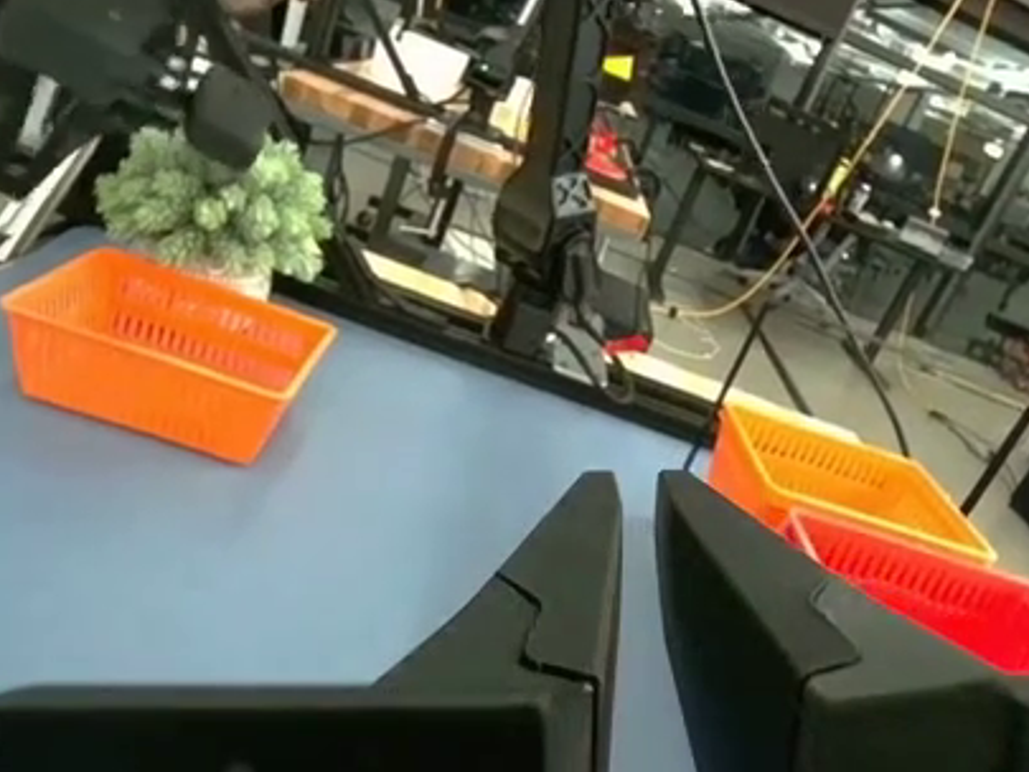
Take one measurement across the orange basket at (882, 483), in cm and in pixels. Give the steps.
Real span ≈ 16.1 cm
Edge pixels: (716, 455), (969, 522)
Span in the image = √((969 - 716)² + (522 - 455)²) = 262 px
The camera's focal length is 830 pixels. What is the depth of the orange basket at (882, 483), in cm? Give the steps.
Depth = focal length × real span / span in the image = 830 × 16.1 / 262 = 51.0 cm
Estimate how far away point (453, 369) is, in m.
0.669
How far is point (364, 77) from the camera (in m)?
1.711
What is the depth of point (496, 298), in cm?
74.9
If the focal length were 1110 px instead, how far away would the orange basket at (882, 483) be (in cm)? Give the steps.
Depth = focal length × real span / span in the image = 1110 × 16.1 / 262 = 68.2 cm
